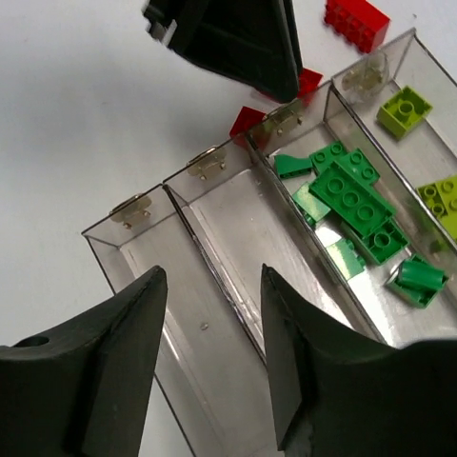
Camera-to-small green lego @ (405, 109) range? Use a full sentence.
The small green lego @ (405, 109) lies at roughly 13.2 in from the camera.
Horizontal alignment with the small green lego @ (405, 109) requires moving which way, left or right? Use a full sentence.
From the hand's current position, the small green lego @ (405, 109) is to the right.
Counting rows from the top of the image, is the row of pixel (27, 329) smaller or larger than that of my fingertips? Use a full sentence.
The row number is larger for pixel (27, 329).
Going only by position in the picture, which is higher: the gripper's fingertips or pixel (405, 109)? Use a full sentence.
In the picture, pixel (405, 109) appears higher than the gripper's fingertips.
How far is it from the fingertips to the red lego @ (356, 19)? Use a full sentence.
Measured at the fingertips, my distance to the red lego @ (356, 19) is 12.5 in.
